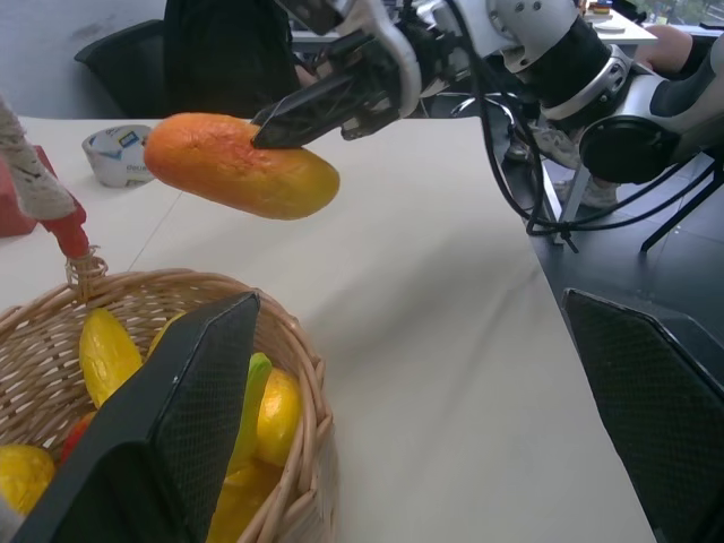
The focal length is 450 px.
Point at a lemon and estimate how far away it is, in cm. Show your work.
Position in the image: (279, 412)
Opposite edges: (266, 462), (289, 375)
Size in pixels = √((289 − 266)² + (462 − 375)²) = 90 px
True size ≈ 4.6 cm
Depth = focal length × true size ÷ size in pixels = 450 × 4.6 ÷ 90 = 23.0 cm
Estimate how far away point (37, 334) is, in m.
0.244
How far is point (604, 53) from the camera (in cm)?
30.2
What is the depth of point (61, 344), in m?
0.258
